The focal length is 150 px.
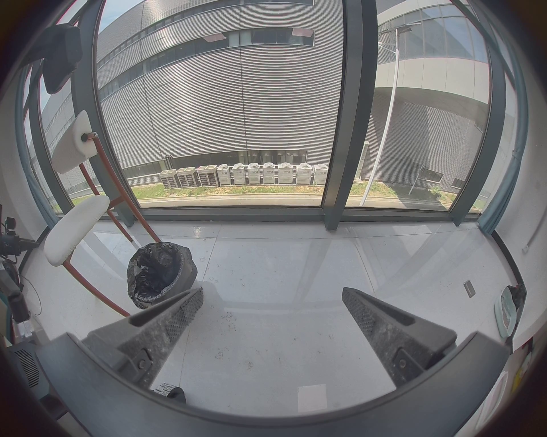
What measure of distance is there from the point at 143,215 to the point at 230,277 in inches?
35.41

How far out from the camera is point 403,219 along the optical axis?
2.970ft

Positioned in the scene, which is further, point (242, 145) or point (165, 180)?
point (165, 180)

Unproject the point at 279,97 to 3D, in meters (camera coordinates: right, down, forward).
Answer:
(0.032, -0.547, 0.548)

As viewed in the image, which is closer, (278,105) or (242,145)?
(278,105)

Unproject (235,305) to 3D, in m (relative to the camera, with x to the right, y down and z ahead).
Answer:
(-0.155, 0.352, 0.549)

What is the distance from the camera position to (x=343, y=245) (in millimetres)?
773

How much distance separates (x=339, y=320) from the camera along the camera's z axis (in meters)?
0.487

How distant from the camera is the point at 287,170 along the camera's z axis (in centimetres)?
80.3

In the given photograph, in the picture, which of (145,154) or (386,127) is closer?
(386,127)

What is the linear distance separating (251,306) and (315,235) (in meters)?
0.510

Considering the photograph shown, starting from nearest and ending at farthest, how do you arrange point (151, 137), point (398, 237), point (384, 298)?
1. point (384, 298)
2. point (151, 137)
3. point (398, 237)

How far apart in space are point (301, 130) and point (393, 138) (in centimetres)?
53.9

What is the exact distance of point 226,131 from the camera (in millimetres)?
653

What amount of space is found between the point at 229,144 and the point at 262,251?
58.5cm

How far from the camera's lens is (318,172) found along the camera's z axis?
2.622ft

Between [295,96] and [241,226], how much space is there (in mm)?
749

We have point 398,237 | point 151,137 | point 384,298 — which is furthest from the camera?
point 398,237

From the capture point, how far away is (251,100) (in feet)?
1.822

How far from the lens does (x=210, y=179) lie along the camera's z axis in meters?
0.839

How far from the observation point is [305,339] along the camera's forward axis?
17.56 inches

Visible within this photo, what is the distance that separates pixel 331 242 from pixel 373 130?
0.653m

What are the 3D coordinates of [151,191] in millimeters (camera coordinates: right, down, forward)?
(-884, -203, 887)
